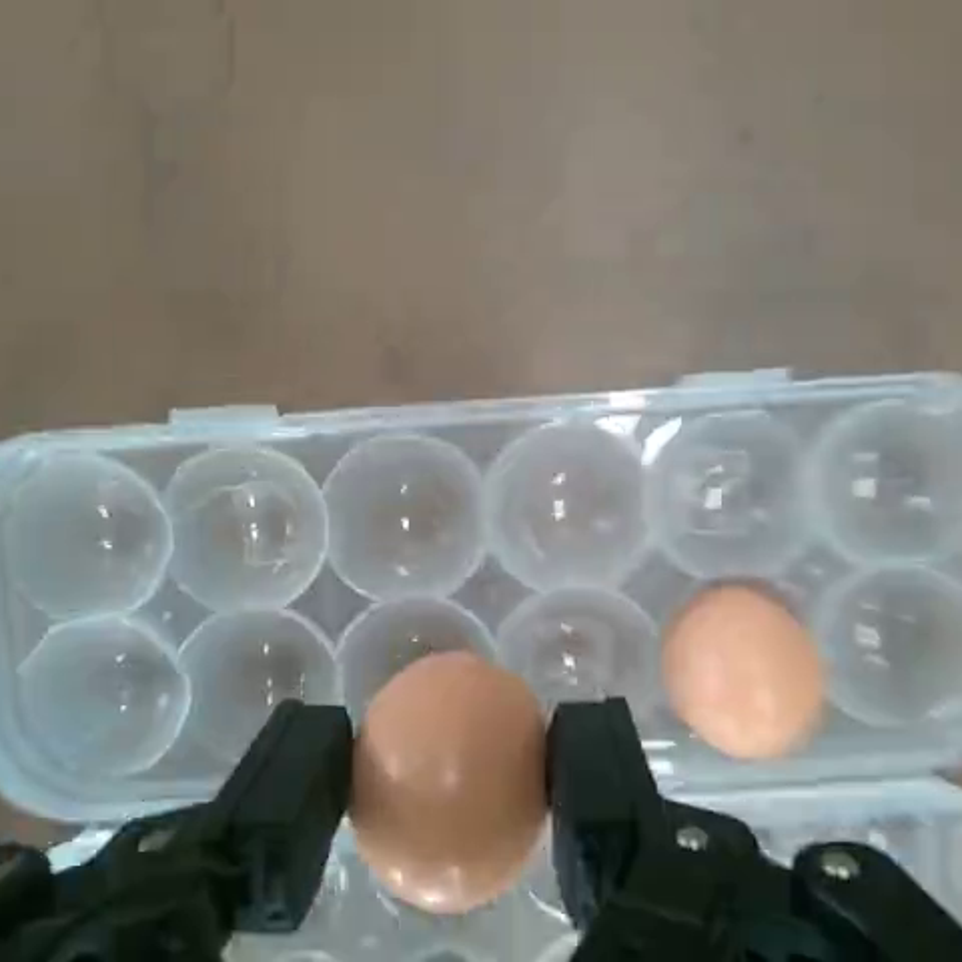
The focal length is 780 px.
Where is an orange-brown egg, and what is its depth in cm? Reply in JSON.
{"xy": [447, 780], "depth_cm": 12.4}
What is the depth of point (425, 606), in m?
0.232
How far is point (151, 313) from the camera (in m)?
0.250
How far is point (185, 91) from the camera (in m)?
0.247
